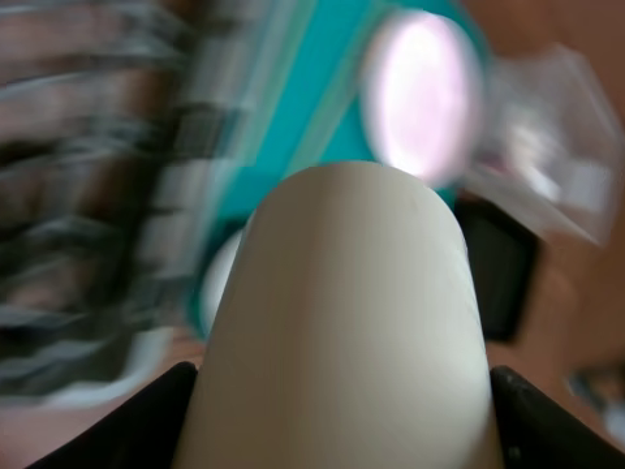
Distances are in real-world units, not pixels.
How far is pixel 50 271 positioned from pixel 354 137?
284 millimetres

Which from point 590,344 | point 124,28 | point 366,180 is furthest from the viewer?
point 590,344

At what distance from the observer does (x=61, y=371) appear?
0.959ft

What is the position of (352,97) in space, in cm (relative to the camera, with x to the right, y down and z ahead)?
(4.0, -13.5, 41.5)

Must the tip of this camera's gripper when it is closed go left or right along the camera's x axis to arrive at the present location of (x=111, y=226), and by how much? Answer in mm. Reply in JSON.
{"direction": "left", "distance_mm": 139}

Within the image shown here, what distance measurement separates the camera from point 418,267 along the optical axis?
0.091 meters

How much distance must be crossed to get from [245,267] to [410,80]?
1.363ft

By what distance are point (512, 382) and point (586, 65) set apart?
883mm

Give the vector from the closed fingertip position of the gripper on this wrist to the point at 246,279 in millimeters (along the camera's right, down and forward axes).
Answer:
(-20, -24, 1)

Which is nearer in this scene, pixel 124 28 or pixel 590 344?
pixel 124 28

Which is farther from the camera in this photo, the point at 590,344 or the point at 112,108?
the point at 590,344

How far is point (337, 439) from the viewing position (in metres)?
0.066

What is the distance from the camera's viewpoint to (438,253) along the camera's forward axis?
0.097m

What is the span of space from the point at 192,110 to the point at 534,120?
1.585ft

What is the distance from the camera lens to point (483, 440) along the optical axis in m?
0.072

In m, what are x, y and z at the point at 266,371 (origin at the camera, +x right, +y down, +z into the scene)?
(-0.008, 0.024, 0.075)

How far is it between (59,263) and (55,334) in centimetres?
4.7

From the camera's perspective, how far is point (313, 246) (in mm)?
93

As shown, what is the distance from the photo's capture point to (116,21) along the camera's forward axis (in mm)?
275

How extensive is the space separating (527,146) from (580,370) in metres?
0.391

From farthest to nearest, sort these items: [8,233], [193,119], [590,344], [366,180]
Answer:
1. [590,344]
2. [193,119]
3. [8,233]
4. [366,180]

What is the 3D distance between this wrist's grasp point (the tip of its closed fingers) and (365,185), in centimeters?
4.7

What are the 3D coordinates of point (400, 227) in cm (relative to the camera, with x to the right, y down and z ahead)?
(2.0, -0.2, 9.6)

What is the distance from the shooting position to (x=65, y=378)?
0.295m

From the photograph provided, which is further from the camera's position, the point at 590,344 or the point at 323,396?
the point at 590,344

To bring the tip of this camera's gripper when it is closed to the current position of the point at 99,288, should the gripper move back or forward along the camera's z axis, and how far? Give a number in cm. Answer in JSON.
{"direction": "forward", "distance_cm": 19.7}

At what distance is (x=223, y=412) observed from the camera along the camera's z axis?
0.245 ft
